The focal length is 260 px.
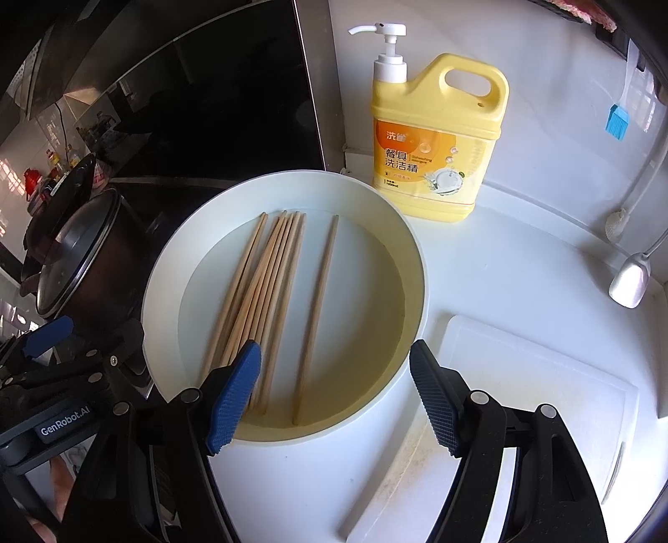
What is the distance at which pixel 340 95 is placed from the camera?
285 mm

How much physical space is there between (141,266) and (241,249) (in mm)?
133

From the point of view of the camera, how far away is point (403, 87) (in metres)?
0.186

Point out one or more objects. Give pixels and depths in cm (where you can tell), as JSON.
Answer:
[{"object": "lidded dark pot", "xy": [70, 259]}, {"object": "round white basin", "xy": [411, 267], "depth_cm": 23.1}, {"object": "metal spatula", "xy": [630, 280]}, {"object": "yellow dish-soap bottle", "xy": [439, 141], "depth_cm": 21.5}, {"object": "white cutting board", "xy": [532, 376], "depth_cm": 20.4}]

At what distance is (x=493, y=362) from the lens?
22.0 cm

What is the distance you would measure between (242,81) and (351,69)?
13.9cm

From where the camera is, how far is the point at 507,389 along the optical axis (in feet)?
0.669

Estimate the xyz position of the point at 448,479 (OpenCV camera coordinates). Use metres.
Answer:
(0.105, 0.181, 0.172)

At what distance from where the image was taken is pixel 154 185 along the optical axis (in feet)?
1.606

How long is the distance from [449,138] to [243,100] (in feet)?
0.823

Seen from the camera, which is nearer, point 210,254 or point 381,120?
point 381,120

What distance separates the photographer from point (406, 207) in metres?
0.316

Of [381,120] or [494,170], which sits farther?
[494,170]

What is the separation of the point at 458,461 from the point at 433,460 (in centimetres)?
2.6

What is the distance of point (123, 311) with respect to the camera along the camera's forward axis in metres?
0.222

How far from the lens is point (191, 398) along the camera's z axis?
0.070 metres

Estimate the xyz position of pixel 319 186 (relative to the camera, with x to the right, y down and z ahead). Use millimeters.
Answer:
(-19, -116, 288)

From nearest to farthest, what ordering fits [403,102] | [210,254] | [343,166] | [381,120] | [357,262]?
[403,102] < [381,120] < [357,262] < [210,254] < [343,166]
